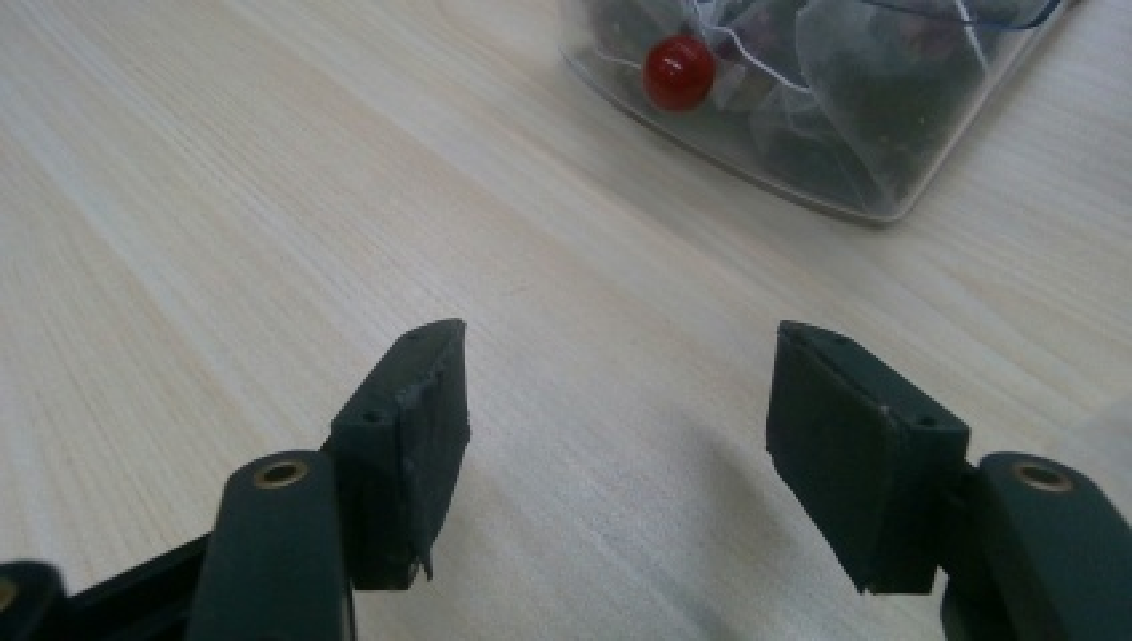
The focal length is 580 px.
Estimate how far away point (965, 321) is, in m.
0.138
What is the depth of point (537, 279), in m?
0.143
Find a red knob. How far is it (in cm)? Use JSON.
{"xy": [676, 73], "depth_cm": 13.3}
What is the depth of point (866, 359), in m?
0.080
